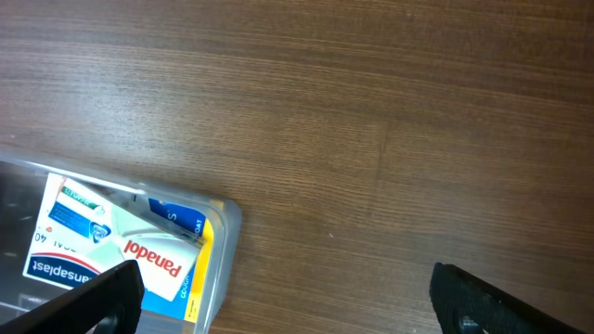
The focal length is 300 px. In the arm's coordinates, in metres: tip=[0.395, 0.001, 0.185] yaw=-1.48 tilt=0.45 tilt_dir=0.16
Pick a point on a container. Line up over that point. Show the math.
Container: pixel (28, 166)
Spot straight below the gripper: (301, 206)
Gap right in the image ≈ -0.287 m
Gap up in the image ≈ 0.037 m
Image right, in the arm's axes = (cos(yaw), sin(yaw)) = (cos(-1.48), sin(-1.48)) = (0.091, -0.996)
Image up, in the arm's axes = (-sin(yaw), cos(yaw)) = (0.996, 0.091)
Move = gap right × image right + gap up × image up = -0.287 × (0.091, -0.996) + 0.037 × (0.996, 0.091) = (0.011, 0.289) m
New position = tip + move = (0.395, 0.001) + (0.011, 0.289) = (0.406, 0.290) m
Distance to move = √(0.011² + 0.289²) = 0.289 m
Already lined up (within 0.02 m)? 0.289 ≥ 0.02, so no
